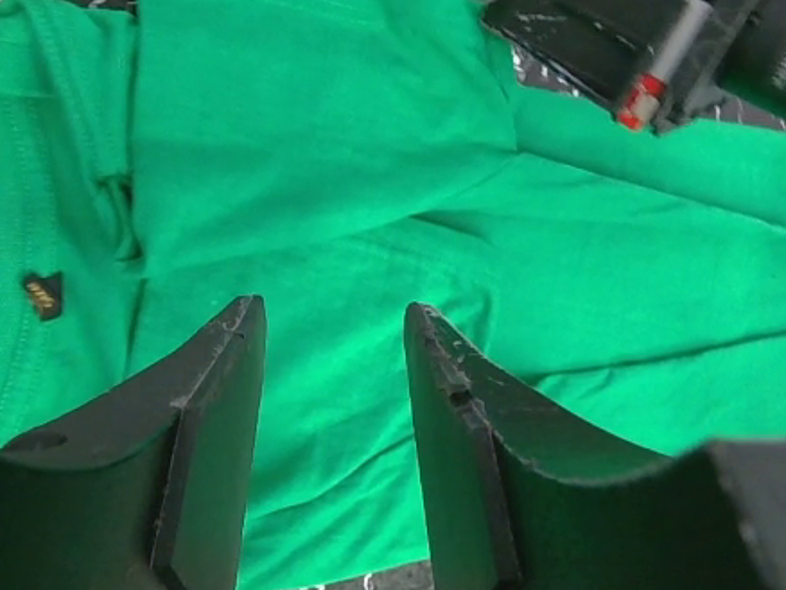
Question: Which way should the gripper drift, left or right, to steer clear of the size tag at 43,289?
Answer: right

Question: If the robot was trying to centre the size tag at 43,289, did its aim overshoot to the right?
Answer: yes

